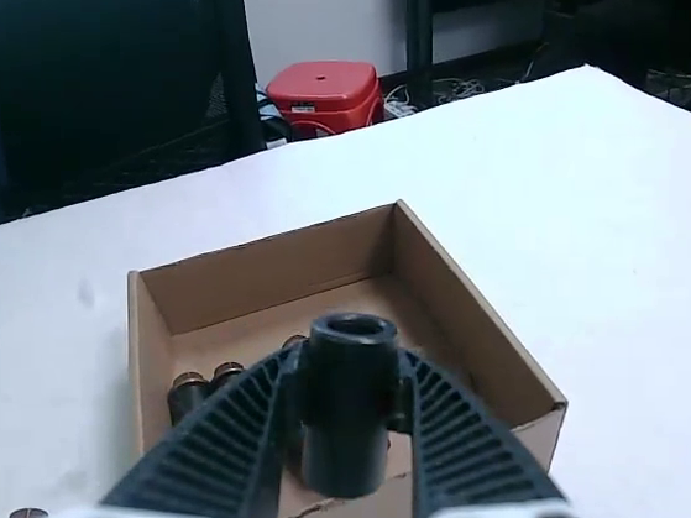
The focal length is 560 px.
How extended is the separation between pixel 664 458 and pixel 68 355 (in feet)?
0.991

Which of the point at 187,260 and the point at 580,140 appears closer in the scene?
the point at 187,260

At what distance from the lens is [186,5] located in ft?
2.169

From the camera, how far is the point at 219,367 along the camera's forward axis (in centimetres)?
27.0

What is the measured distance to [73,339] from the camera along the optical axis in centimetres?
32.5

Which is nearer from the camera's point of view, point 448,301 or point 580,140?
point 448,301

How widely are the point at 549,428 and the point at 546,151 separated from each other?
280 mm

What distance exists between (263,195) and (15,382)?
0.199 m

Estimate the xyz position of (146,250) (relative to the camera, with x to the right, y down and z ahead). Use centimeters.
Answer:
(-13.5, -0.6, 38.5)

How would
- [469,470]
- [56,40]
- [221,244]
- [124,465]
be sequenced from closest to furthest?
1. [469,470]
2. [124,465]
3. [221,244]
4. [56,40]

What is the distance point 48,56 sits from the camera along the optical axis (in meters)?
0.602

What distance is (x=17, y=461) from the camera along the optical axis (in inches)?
10.44

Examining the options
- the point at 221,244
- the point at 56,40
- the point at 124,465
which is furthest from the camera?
the point at 56,40

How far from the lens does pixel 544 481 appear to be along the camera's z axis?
0.277 ft

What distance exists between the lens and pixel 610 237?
343mm

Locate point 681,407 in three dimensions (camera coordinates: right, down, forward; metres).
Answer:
(0.153, 0.067, 0.247)

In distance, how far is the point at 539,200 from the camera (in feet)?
1.249

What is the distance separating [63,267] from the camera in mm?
381

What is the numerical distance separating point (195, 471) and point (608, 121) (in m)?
0.462

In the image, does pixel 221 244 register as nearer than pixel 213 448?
No

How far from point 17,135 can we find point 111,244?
308mm

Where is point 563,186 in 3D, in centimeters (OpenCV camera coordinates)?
(15.4, -5.2, 39.2)

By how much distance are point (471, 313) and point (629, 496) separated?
3.79 inches
